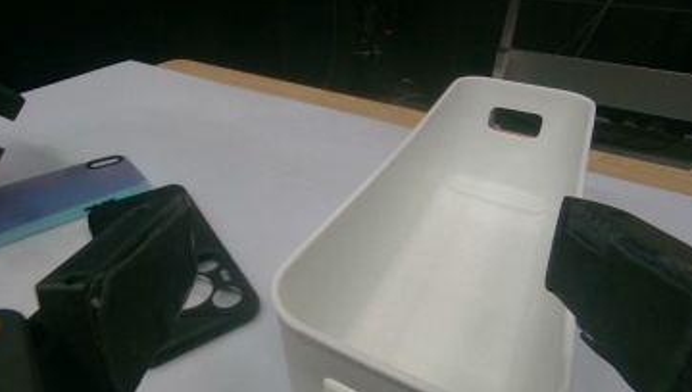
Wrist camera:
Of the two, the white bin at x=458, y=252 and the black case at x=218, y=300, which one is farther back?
The white bin
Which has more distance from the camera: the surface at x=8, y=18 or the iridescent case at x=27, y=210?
The surface at x=8, y=18
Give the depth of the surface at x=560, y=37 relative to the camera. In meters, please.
About 1.66 m
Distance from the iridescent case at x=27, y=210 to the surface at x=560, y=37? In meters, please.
About 1.84 m
